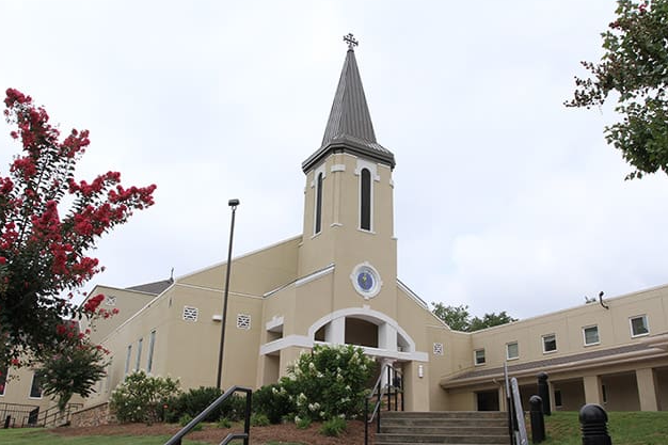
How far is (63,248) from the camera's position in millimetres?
7804

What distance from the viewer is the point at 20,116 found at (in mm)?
8762

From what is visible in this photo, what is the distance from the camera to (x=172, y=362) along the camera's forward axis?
2115 centimetres

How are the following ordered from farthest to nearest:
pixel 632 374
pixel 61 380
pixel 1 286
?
pixel 61 380, pixel 632 374, pixel 1 286

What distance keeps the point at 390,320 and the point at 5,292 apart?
1618 centimetres

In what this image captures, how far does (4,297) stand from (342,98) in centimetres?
2040

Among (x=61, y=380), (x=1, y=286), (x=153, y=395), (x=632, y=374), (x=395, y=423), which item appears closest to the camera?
(x=1, y=286)

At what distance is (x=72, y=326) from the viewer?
28.2 feet

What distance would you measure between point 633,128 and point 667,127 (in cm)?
56

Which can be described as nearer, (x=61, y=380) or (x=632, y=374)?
(x=632, y=374)

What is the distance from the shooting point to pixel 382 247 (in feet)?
76.6

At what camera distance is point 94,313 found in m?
8.36

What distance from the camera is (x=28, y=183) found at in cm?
853

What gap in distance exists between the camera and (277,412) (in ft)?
48.2

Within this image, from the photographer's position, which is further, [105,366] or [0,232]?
[105,366]

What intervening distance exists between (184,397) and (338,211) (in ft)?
29.3

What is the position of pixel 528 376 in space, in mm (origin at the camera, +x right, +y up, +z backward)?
(7595, -5992, -23491)

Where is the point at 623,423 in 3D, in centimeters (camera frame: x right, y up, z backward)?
(512, -354, -1061)

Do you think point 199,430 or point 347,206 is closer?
point 199,430

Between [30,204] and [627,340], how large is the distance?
21.0 metres

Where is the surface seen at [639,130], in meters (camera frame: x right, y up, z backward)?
(3.96, 1.19, -7.83)

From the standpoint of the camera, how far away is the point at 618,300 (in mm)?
23083

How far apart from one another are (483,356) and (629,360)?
8.87m
